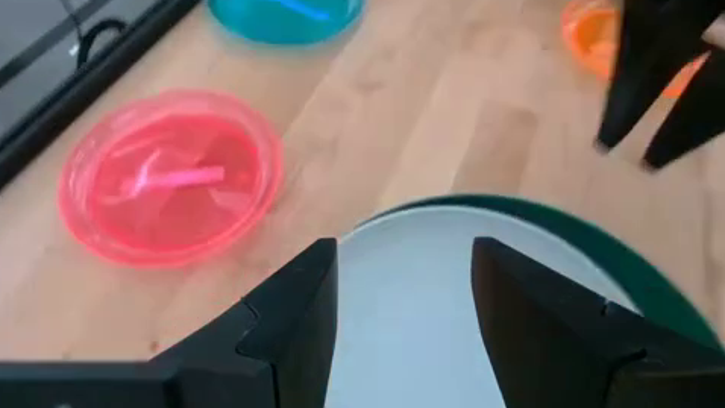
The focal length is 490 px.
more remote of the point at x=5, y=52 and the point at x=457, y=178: The point at x=5, y=52.
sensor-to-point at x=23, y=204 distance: 35.1 centimetres.
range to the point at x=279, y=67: 45.0 centimetres.
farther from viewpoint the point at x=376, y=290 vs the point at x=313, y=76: The point at x=313, y=76.
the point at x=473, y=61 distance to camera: 47.3 centimetres.
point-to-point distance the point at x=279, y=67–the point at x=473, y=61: 18.7 centimetres.
